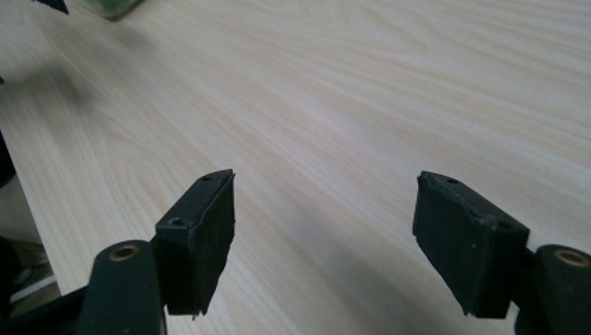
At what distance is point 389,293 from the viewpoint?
4.72 inches

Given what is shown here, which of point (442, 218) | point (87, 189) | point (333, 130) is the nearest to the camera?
point (442, 218)

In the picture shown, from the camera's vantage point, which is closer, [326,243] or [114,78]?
[326,243]

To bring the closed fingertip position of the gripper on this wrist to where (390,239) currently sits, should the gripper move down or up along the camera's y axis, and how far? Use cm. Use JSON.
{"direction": "down", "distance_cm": 2.4}

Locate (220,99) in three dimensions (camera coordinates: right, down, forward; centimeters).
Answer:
(-5.0, -4.6, 20.5)

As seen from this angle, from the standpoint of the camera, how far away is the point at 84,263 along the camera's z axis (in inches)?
6.69

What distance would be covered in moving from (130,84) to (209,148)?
11.6 centimetres

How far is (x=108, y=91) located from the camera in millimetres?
251

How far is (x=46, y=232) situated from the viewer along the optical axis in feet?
0.624

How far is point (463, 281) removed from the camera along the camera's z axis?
7.4cm

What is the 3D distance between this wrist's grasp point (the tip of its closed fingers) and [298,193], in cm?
4.2

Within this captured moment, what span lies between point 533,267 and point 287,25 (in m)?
0.212

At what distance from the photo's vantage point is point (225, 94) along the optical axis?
8.14 inches

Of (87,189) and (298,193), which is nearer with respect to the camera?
(298,193)

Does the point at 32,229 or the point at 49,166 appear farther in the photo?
the point at 32,229

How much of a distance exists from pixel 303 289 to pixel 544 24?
0.610 ft

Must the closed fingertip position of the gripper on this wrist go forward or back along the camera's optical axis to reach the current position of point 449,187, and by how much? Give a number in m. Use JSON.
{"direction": "back", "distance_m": 0.029}

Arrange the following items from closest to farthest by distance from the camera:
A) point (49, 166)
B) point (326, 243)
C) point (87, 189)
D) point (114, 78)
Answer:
point (326, 243) < point (87, 189) < point (49, 166) < point (114, 78)

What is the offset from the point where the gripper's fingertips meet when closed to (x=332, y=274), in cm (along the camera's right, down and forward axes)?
(0.7, 3.9, 1.7)

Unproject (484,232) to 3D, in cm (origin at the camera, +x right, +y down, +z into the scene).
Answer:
(4.2, 1.4, 6.7)

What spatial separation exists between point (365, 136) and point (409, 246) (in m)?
0.060

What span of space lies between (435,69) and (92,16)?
14.32 inches

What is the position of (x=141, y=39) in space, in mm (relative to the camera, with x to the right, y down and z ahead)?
(-142, -118, 278)

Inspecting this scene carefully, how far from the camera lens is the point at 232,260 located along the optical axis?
0.478ft

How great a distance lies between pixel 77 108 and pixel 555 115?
322 millimetres

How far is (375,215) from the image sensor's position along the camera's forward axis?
0.137 m

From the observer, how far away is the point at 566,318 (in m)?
0.048
